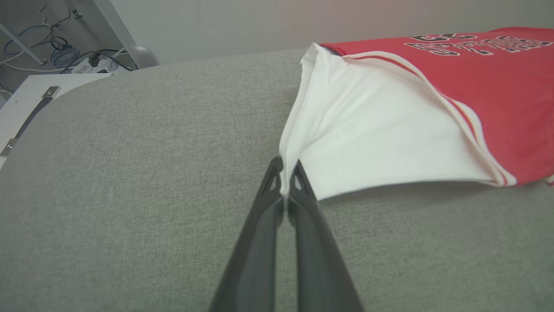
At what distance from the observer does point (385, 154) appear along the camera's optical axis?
0.459 ft

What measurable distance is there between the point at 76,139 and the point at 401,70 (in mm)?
293

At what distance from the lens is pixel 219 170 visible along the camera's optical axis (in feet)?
0.534

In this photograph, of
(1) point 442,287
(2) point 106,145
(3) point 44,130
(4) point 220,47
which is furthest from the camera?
(4) point 220,47

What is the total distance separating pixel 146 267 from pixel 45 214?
0.104 metres

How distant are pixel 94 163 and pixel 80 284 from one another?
9.3 centimetres

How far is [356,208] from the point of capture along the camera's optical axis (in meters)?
0.145

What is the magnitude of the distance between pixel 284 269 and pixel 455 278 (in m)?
0.104

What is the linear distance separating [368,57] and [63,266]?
0.270 metres

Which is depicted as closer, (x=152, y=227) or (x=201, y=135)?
(x=152, y=227)

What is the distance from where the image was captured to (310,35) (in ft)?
1.527

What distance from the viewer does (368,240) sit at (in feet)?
0.440

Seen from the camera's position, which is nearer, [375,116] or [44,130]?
[375,116]

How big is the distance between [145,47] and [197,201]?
17.95 inches

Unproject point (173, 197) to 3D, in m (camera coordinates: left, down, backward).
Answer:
(0.075, 0.036, -0.154)

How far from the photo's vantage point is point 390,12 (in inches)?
17.25

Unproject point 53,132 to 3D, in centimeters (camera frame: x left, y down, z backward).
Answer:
(22.5, -1.6, -20.2)

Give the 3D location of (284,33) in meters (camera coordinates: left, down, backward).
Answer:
(-0.019, -0.252, -0.455)

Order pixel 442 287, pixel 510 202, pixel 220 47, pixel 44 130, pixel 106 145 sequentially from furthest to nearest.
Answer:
pixel 220 47 → pixel 44 130 → pixel 106 145 → pixel 510 202 → pixel 442 287

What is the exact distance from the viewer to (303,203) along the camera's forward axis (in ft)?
0.247

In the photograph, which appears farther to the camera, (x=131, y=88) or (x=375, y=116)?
(x=131, y=88)

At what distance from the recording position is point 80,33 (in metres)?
0.933

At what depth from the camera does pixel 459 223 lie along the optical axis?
13.7cm
